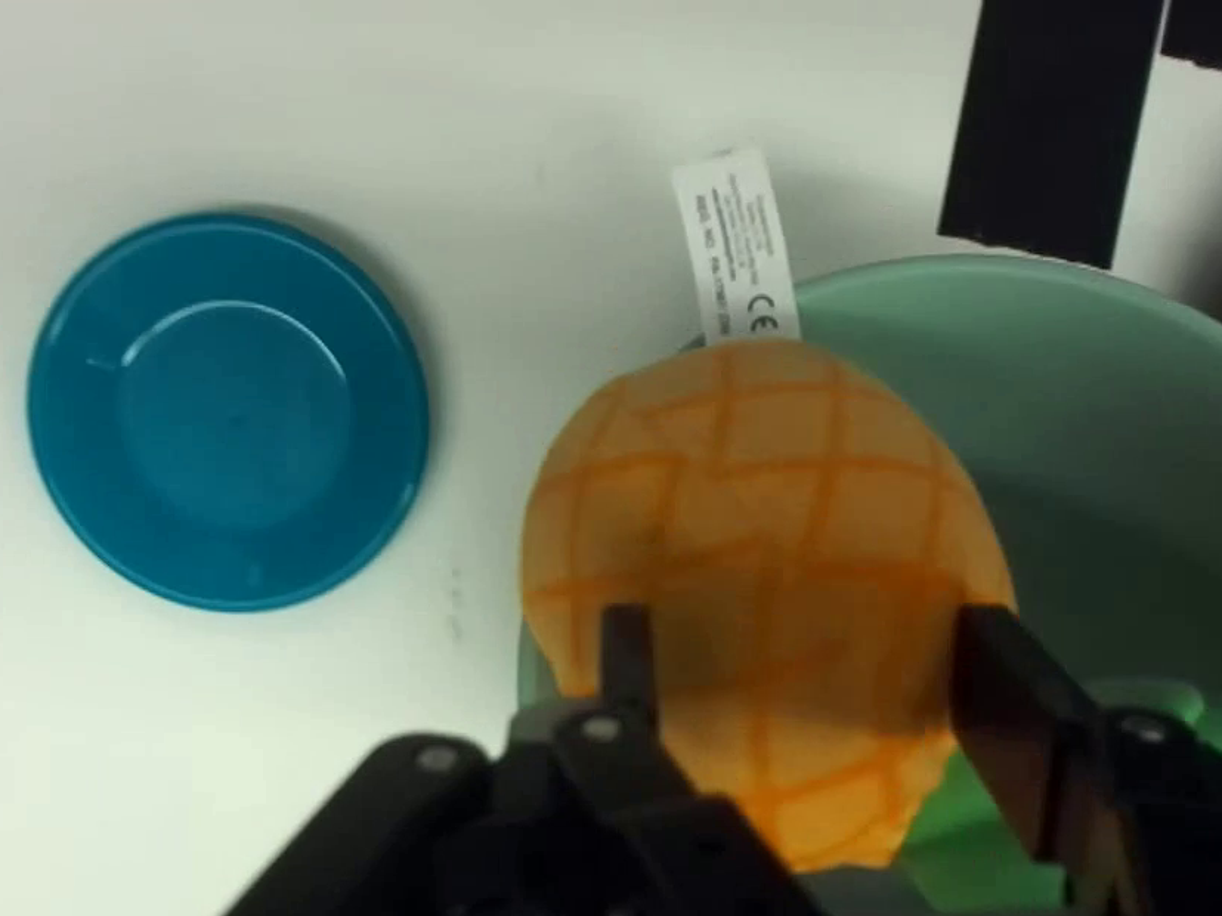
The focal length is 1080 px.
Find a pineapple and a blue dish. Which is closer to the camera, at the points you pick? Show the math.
Pineapple: pixel (772, 488), depth: about 16.8 cm
Blue dish: pixel (234, 414), depth: about 26.9 cm
Compare the depths: 16.8 < 26.9
Closer to the camera: pineapple
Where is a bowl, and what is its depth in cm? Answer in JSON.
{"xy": [1185, 517], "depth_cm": 25.0}
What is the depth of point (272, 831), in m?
0.292
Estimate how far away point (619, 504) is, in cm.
17.2
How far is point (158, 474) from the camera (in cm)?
27.0
